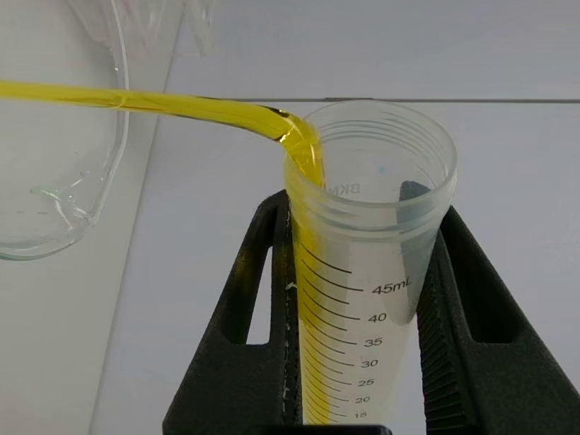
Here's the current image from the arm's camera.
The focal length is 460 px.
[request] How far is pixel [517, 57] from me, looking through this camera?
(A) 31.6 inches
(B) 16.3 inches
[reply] (B)
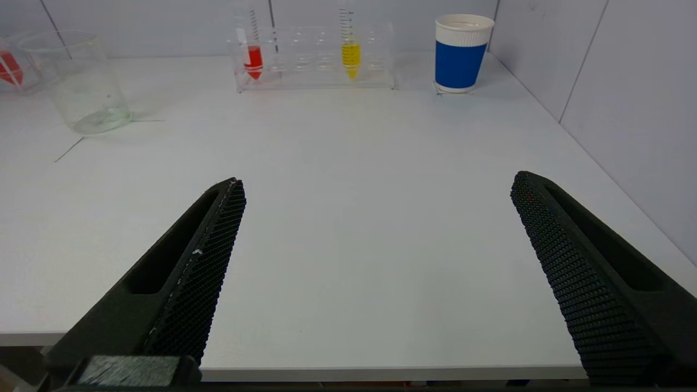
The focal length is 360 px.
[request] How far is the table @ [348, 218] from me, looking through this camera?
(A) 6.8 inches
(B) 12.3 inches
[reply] (B)
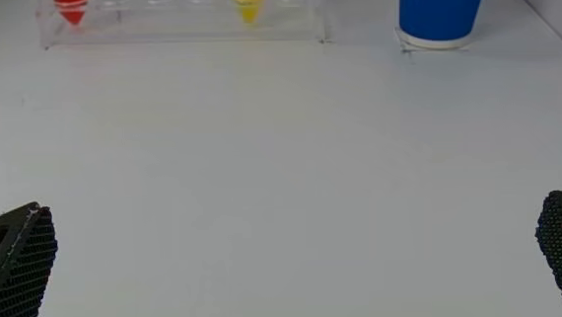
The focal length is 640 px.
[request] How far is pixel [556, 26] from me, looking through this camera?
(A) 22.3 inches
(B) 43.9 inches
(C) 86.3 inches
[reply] (A)
